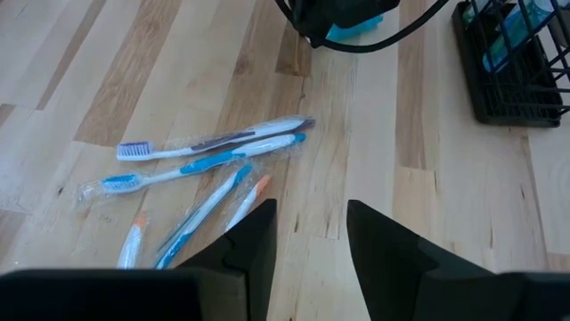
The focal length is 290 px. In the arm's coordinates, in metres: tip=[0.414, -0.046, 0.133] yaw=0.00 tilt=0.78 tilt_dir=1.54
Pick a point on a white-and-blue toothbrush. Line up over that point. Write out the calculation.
White-and-blue toothbrush: at (183, 233)
Spot straight below the gripper: (292, 254)
Error right in the picture ~ -0.092 m
Error up in the picture ~ 0.016 m
Picture right, in the arm's axes = (cos(yaw), sin(yaw)) = (cos(0.00), sin(0.00)) = (1.000, 0.000)
Picture up, in the arm's axes = (-sin(yaw), cos(yaw)) = (0.000, 1.000)
Move = error right * picture right + error up * picture up = -0.092 * (1.000, 0.000) + 0.016 * (0.000, 1.000) = (-0.092, 0.016) m
Target = tip + move = (0.414, -0.046) + (-0.092, 0.016) = (0.322, -0.030) m
Distance to move = sqrt((-0.092)**2 + 0.016**2) = 0.093 m
Lined up before moving (within 0.02 m)? 0.093 >= 0.02, so no
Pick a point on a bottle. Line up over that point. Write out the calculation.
Bottle: at (513, 26)
Spot straight below the gripper: (292, 254)
Error right in the picture ~ 0.202 m
Error up in the picture ~ 0.194 m
Picture right, in the arm's axes = (cos(yaw), sin(yaw)) = (cos(0.00), sin(0.00)) = (1.000, 0.000)
Picture up, in the arm's axes = (-sin(yaw), cos(yaw)) = (0.000, 1.000)
Move = error right * picture right + error up * picture up = 0.202 * (1.000, 0.000) + 0.194 * (0.000, 1.000) = (0.202, 0.194) m
Target = tip + move = (0.414, -0.046) + (0.202, 0.194) = (0.616, 0.148) m
Distance to move = sqrt(0.202**2 + 0.194**2) = 0.280 m
Lined up before moving (within 0.02 m)? 0.280 >= 0.02, so no
